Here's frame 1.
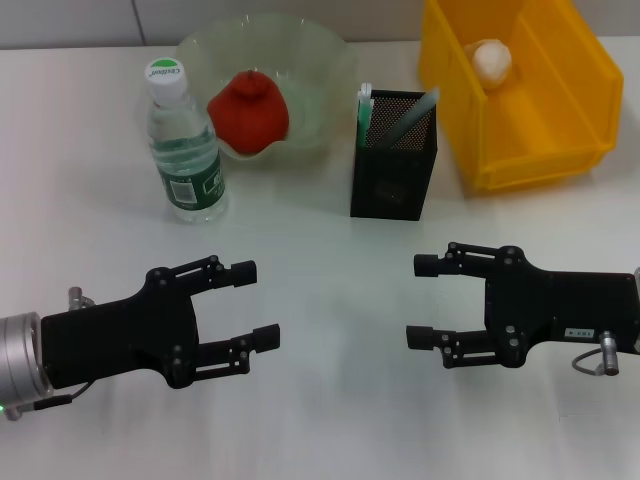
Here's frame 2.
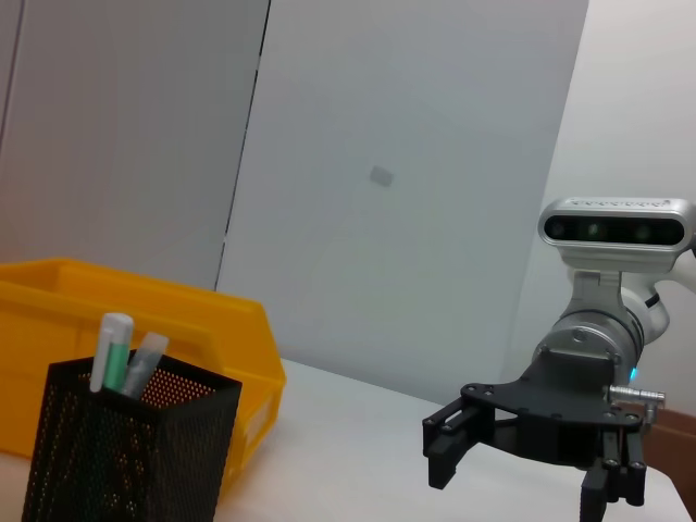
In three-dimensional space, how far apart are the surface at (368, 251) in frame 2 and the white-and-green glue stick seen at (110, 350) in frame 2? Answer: around 0.582 metres
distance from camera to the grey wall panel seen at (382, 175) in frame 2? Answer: around 0.869 metres
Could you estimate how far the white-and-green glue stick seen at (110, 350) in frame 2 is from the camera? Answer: around 0.317 metres
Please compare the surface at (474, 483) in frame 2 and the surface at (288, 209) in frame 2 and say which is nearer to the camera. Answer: the surface at (474, 483) in frame 2
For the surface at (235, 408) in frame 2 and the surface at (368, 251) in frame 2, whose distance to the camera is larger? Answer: the surface at (368, 251) in frame 2
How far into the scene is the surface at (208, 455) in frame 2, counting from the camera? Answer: around 0.354 metres
